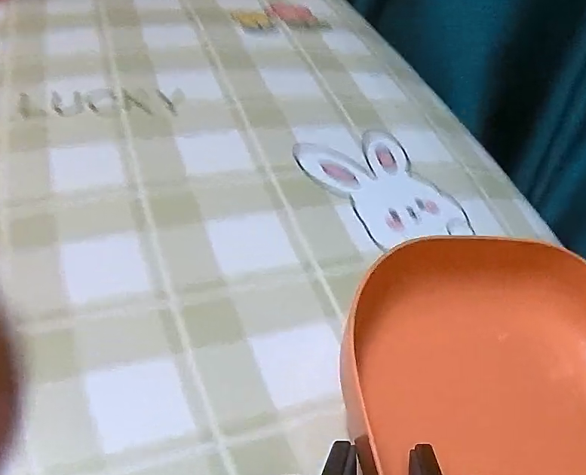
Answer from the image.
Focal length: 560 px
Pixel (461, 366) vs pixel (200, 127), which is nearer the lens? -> Pixel (461, 366) is the nearer one.
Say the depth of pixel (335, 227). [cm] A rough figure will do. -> 27 centimetres.
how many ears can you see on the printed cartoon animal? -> two ears
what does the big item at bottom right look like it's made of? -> It looks like smooth plastic.
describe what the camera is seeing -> A smooth orange object with a raised curved rim sits at the lower right of a green and white checked surface printed with a cartoon rabbit and the word LUCKY.
